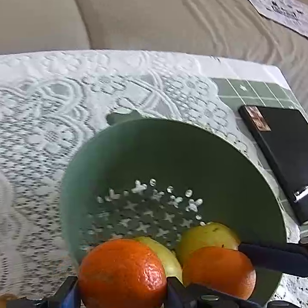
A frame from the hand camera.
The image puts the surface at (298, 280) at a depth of thirty-four centimetres.
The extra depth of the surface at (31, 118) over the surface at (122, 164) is six centimetres.
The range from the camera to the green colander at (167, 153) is thirty-three centimetres.
